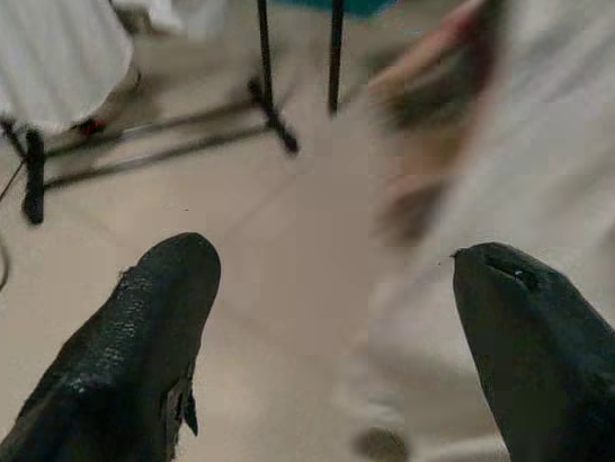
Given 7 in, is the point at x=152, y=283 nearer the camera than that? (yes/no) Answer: yes
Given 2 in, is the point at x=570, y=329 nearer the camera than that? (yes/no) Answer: no
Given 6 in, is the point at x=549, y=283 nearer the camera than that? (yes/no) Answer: yes
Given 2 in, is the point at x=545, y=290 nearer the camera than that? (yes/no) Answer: no
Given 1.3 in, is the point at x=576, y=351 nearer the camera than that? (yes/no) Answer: no
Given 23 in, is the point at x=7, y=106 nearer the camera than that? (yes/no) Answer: no
